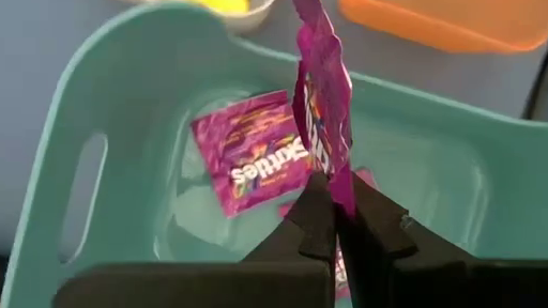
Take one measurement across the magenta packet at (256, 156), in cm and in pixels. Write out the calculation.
True span ≈ 7.3 cm
Edges: (236, 104), (272, 197)
Span in the image = √((272 − 236)² + (197 − 104)²) = 100 px
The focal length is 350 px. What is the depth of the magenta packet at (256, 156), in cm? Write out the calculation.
Distance from the camera = focal length × true span / span in the image = 350 × 7.3 / 100 = 25.6 cm
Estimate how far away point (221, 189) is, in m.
0.250
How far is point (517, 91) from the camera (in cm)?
28.1
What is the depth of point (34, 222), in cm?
13.6
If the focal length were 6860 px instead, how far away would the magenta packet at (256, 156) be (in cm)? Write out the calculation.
Distance from the camera = focal length × true span / span in the image = 6860 × 7.3 / 100 = 500.8 cm
